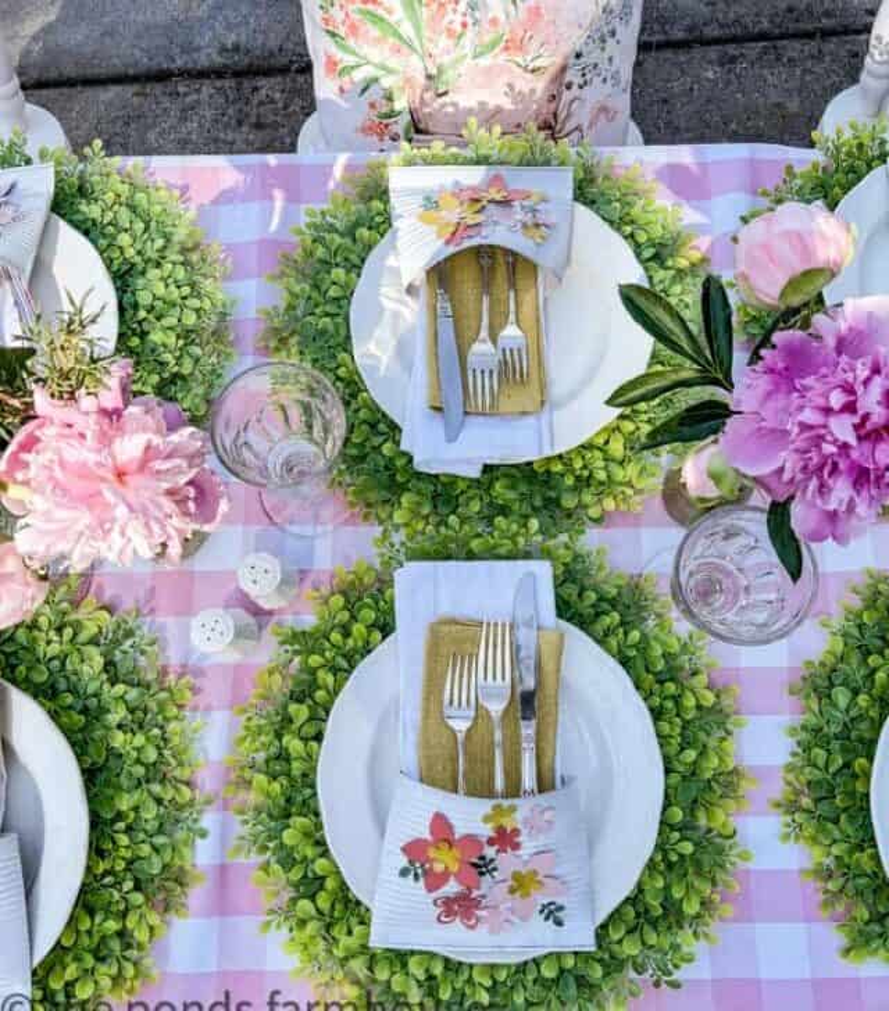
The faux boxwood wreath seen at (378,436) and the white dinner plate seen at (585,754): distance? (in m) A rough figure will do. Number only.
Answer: 0.3
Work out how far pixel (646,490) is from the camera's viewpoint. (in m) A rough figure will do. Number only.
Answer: 1.3
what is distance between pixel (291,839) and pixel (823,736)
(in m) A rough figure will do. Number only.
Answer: 0.4
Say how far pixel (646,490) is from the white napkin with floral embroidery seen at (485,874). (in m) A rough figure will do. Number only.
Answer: 0.3
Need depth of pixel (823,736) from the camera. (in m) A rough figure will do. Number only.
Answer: 1.2
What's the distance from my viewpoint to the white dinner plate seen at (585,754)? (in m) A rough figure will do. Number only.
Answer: 1.2
